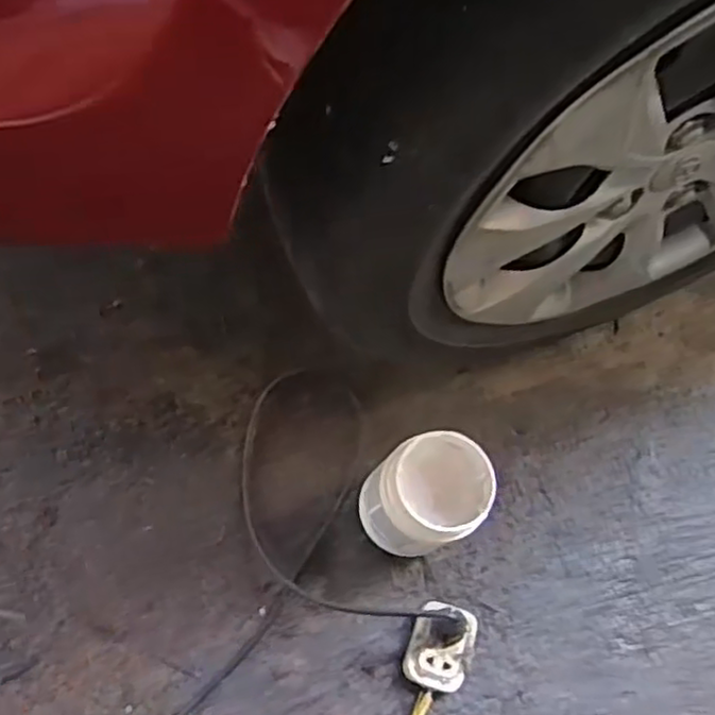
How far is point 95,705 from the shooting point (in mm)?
612

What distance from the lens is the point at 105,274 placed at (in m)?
0.770

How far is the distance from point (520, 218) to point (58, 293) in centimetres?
47.0

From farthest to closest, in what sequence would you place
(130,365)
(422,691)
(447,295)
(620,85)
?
(130,365), (422,691), (447,295), (620,85)

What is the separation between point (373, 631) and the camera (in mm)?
691

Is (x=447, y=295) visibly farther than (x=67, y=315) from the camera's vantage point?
No

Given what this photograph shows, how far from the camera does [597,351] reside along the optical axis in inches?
33.48

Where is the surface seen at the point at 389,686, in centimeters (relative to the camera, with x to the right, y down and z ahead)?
(3.1, 31.9, 67.2)

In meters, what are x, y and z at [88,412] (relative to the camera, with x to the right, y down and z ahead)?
(-0.271, 0.056, 0.716)

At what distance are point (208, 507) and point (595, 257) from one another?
0.422m

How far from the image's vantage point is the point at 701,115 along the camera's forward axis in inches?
20.43

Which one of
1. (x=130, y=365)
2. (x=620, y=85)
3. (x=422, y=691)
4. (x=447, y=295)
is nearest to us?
(x=620, y=85)

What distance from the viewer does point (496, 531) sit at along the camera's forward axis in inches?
29.78

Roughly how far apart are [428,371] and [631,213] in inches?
10.69

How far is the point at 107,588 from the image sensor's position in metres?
0.660

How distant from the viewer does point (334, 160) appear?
461 millimetres

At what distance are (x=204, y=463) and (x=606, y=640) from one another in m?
0.448

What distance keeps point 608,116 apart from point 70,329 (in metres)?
0.530

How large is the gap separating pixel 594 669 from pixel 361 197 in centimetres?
53.7

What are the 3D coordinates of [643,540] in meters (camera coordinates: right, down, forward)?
(0.304, 0.198, 0.783)

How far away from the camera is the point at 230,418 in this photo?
0.748m

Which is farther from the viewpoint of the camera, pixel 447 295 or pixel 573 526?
pixel 573 526
